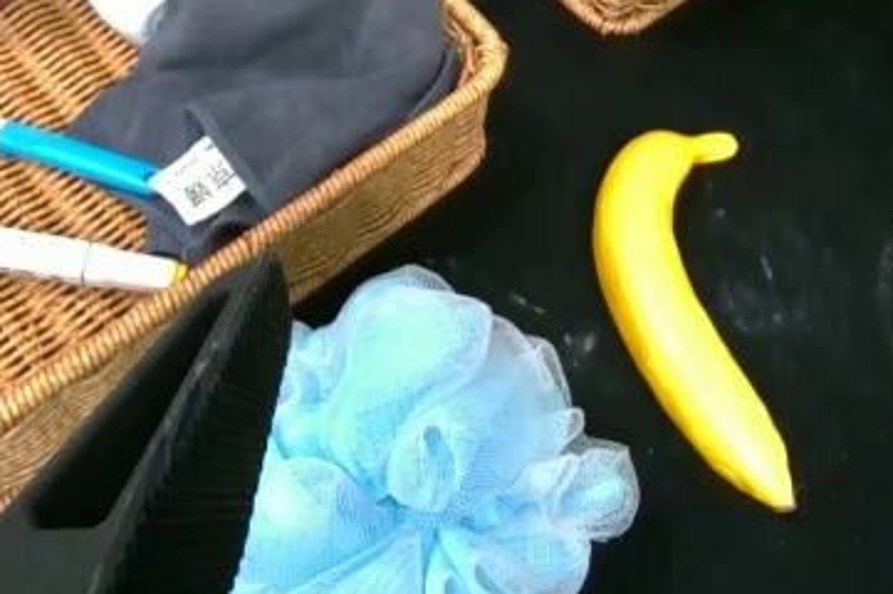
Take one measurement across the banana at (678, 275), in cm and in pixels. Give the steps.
Actual span ≈ 15.5 cm
Edge pixels: (654, 131), (709, 461)
Span in pixels = √((709 − 654)² + (461 − 131)²) = 335 px
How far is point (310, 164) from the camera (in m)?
0.314
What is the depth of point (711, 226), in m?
0.395
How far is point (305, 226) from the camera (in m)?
0.301
